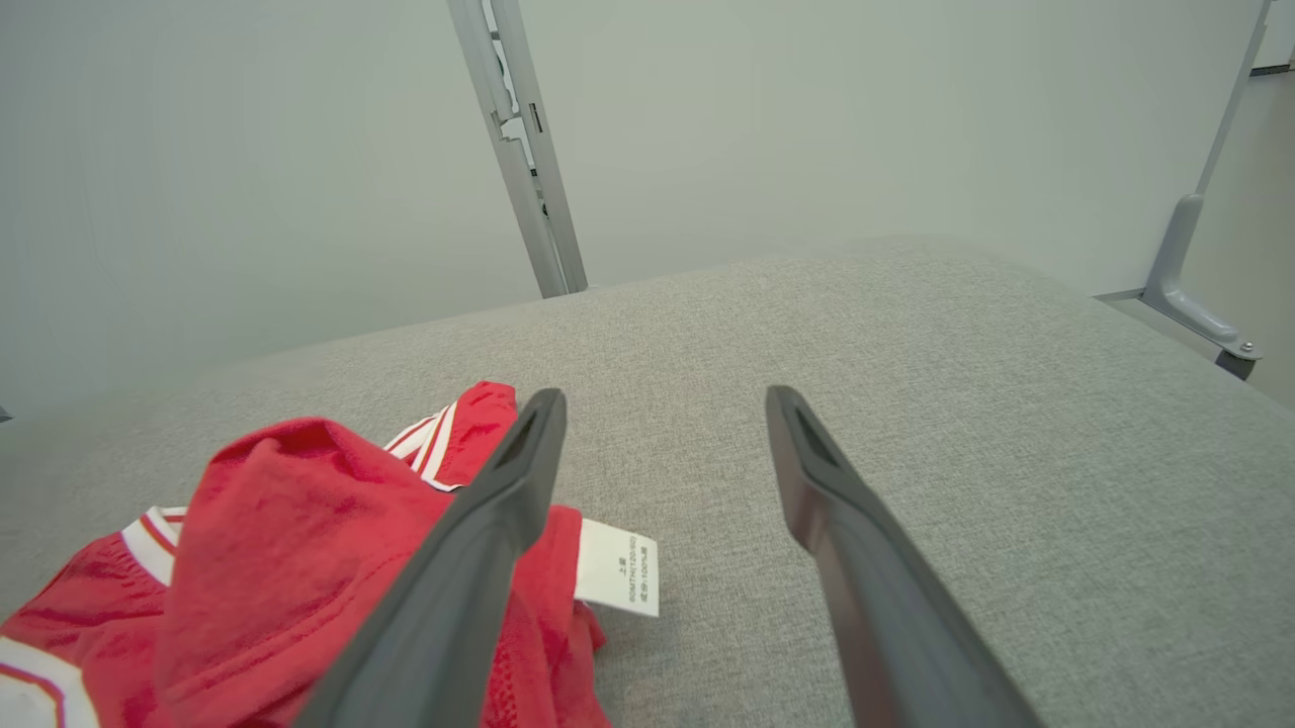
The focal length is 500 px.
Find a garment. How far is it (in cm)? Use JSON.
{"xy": [186, 630], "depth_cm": 13.4}
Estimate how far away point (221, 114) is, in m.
0.61
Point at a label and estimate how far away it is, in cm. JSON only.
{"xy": [618, 552], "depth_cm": 16.5}
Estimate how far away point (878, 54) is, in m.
0.62
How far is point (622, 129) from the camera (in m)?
0.66
